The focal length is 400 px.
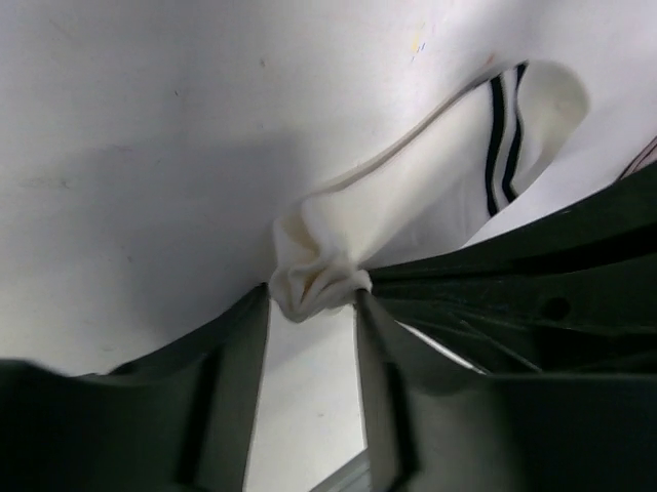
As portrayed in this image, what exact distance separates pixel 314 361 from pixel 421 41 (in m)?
0.143

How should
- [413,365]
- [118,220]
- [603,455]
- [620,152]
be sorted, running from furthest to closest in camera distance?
[620,152], [118,220], [413,365], [603,455]

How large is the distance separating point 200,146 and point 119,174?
0.022m

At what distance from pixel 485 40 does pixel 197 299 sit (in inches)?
5.80

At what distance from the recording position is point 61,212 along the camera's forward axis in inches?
3.85

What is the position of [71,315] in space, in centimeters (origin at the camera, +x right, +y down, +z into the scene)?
(-7.2, 1.9, 11.2)

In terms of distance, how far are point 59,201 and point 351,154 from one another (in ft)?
0.298

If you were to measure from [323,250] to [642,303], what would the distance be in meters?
0.094

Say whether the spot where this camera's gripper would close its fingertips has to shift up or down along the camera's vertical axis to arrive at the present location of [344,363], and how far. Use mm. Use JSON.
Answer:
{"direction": "down", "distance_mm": 42}

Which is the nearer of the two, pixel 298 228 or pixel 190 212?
pixel 190 212

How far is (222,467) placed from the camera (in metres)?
0.086

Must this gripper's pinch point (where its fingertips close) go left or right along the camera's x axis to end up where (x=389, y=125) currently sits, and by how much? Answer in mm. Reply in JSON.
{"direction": "right", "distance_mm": 29}

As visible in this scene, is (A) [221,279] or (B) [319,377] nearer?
(A) [221,279]

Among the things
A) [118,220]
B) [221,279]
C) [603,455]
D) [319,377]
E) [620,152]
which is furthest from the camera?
[620,152]

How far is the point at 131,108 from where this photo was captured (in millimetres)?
96

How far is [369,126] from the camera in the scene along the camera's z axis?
14.3 cm

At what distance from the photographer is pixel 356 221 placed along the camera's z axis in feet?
0.513

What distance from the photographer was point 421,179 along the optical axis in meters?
0.167

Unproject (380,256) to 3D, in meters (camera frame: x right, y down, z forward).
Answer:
(0.023, 0.004, 0.173)

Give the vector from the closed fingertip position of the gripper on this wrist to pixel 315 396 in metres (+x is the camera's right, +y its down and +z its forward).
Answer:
(0.000, 0.059, 0.060)

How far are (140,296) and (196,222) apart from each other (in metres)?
0.028

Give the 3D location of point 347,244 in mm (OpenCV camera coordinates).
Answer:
(8, -2, 157)

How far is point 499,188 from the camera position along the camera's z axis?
0.204 metres

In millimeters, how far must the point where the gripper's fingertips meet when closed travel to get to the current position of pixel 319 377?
71

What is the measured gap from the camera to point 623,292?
0.351 feet

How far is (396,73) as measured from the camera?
0.455ft

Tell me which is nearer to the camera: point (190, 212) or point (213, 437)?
point (213, 437)
